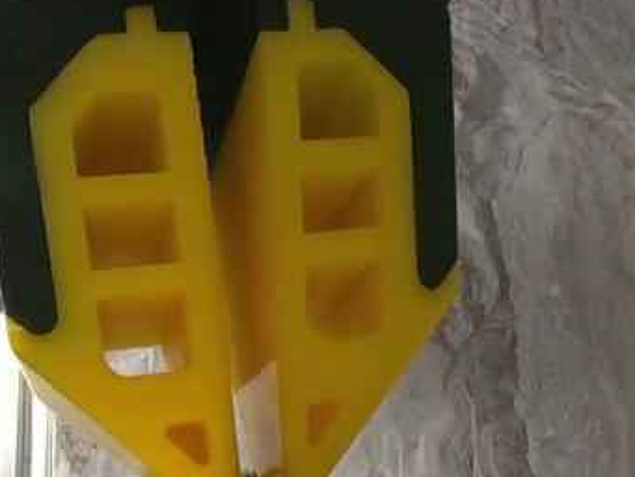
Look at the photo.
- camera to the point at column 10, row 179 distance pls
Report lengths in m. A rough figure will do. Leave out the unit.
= 0.08
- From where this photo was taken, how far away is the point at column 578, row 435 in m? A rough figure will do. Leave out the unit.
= 0.50
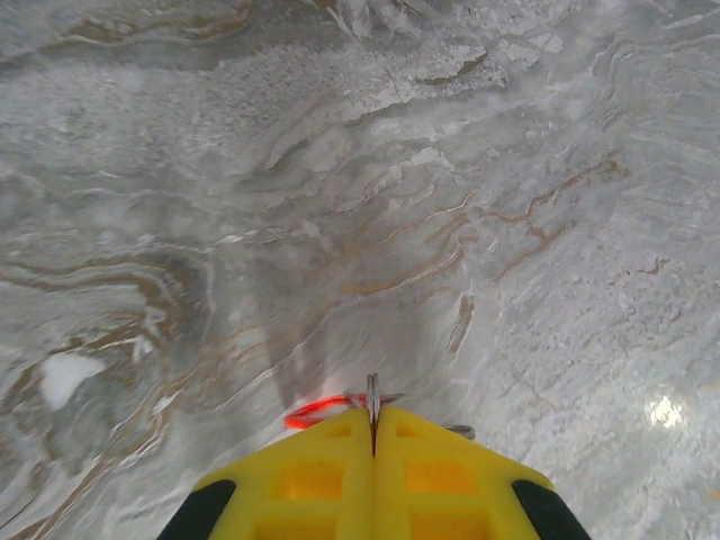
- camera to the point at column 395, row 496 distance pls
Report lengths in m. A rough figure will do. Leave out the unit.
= 0.06
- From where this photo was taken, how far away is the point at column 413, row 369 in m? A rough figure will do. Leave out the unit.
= 0.17
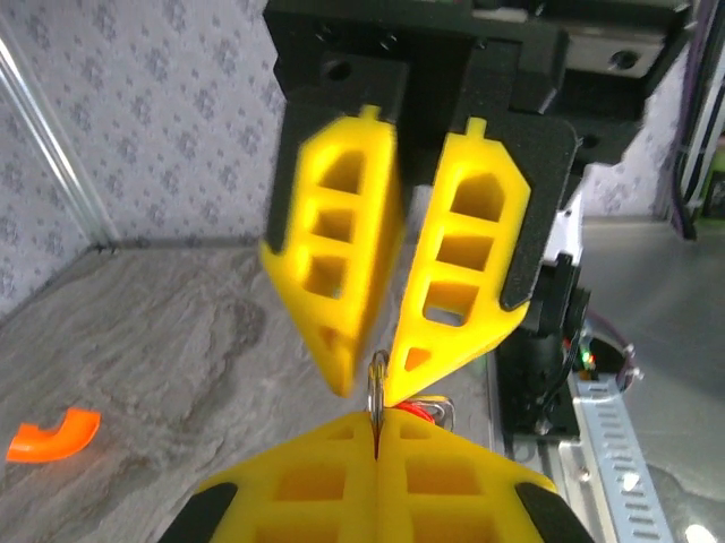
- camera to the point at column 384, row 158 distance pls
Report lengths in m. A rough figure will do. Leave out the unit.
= 0.10
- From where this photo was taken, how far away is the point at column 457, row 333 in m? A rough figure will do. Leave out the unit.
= 0.10
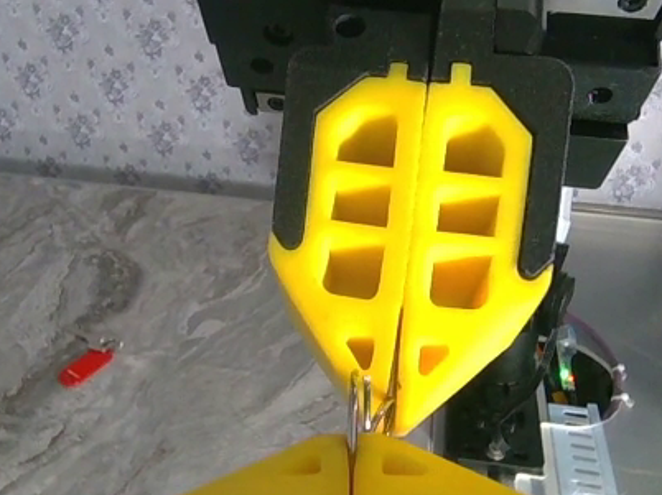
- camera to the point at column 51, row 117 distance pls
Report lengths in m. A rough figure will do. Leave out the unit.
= 0.85
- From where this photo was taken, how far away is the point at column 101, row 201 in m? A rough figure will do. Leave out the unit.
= 0.76
